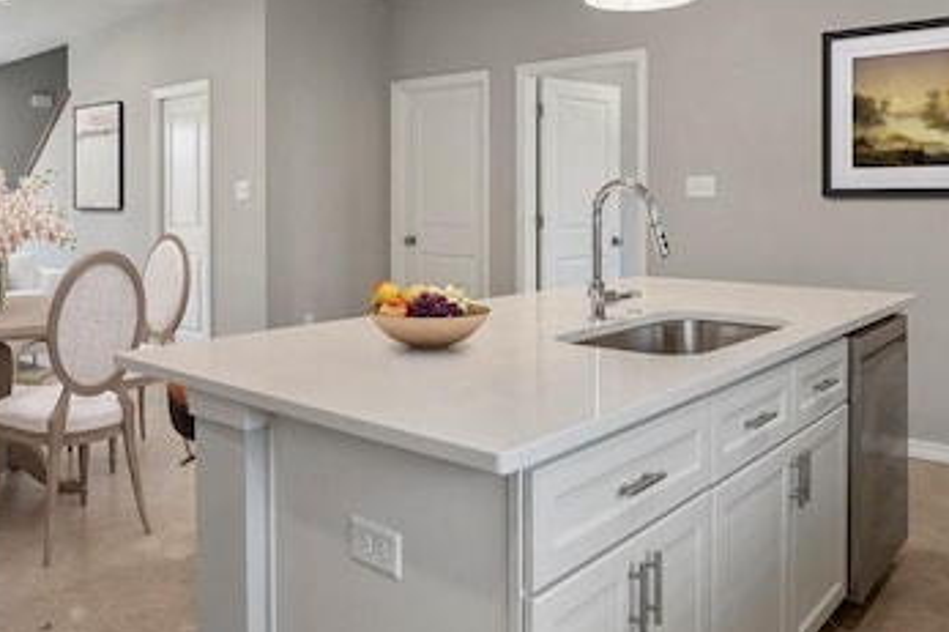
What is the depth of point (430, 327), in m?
1.881
